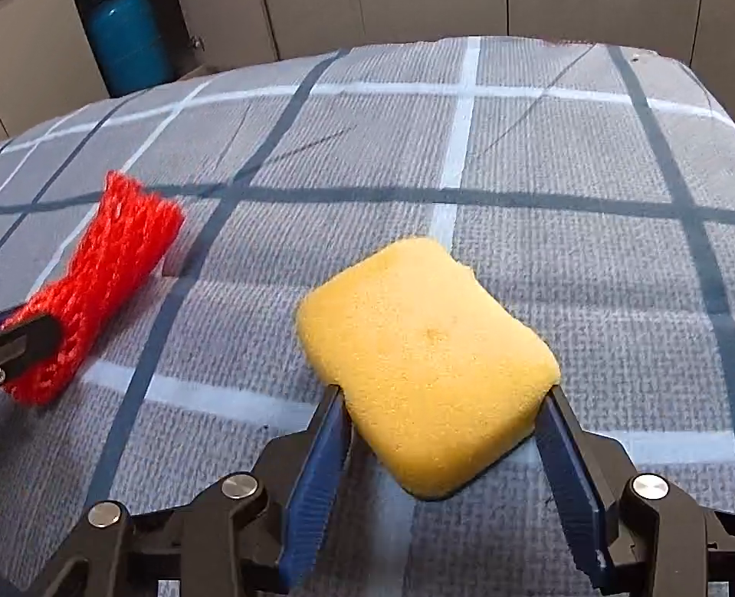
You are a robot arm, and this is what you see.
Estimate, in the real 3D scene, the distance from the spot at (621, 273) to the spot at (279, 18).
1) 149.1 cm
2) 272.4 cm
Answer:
1
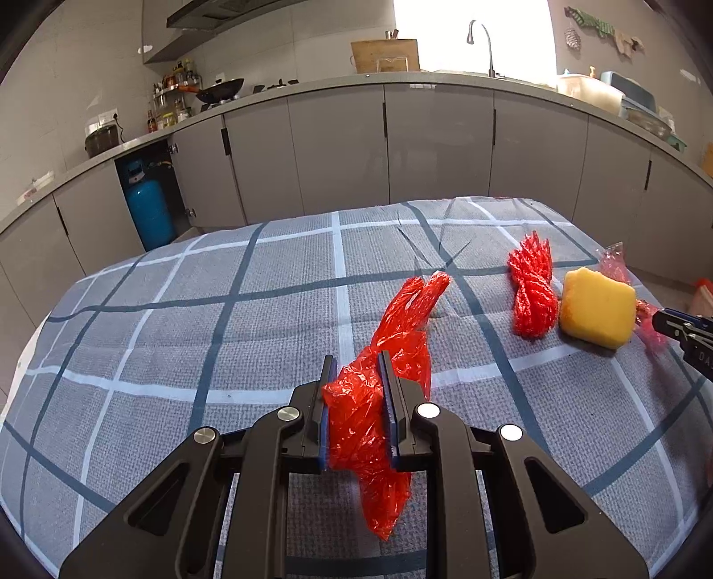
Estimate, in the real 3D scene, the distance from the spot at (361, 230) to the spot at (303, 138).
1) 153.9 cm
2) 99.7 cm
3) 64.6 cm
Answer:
2
